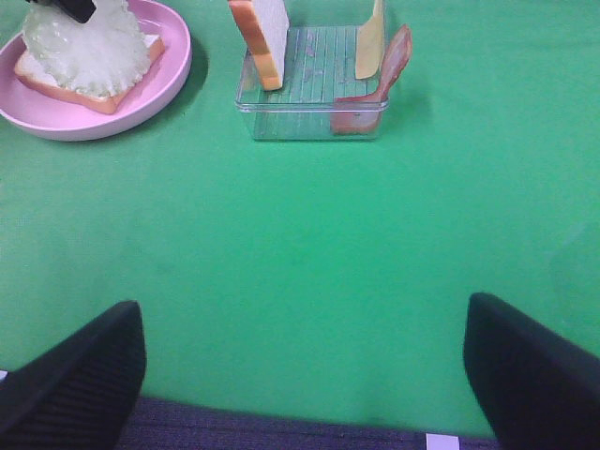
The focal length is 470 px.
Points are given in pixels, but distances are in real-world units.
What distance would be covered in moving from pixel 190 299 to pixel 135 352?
0.249 m

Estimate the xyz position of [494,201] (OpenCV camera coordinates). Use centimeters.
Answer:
(15.6, -0.6, 38.0)

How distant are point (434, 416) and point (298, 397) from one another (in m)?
0.086

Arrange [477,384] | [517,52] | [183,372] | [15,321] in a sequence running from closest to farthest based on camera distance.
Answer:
[477,384]
[183,372]
[15,321]
[517,52]

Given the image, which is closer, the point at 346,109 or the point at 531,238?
the point at 531,238

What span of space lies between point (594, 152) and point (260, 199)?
0.934ft

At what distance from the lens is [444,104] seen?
0.443m

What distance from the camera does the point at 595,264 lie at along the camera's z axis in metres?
0.342

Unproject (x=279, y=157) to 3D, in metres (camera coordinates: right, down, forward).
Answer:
(-0.019, -0.047, 0.425)

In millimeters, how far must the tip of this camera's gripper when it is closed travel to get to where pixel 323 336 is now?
218

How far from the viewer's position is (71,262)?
38.3 cm

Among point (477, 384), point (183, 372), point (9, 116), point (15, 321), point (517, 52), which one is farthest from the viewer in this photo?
point (517, 52)

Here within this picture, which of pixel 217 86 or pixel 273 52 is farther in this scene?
pixel 217 86

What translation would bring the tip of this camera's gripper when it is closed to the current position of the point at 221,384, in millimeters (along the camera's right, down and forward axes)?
(-53, 88, 198)

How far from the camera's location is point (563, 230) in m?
0.360

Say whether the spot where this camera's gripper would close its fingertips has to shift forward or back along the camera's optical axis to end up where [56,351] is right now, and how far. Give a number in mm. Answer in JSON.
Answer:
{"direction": "back", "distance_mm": 30}

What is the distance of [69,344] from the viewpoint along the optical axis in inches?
3.67

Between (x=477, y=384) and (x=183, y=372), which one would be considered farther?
(x=183, y=372)

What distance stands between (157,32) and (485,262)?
0.418m

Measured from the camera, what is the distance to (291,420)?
0.301 metres

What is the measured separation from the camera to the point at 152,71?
1.629 feet

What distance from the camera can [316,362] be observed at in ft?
1.053

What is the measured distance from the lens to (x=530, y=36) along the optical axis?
0.487 metres

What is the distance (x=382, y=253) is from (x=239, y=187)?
13.7 centimetres

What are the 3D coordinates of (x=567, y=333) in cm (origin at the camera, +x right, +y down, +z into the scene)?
(17.9, 8.3, 31.7)

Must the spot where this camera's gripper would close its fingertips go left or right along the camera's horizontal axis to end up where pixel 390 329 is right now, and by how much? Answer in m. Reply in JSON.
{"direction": "right", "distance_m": 0.063}

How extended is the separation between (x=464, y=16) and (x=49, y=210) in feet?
1.511
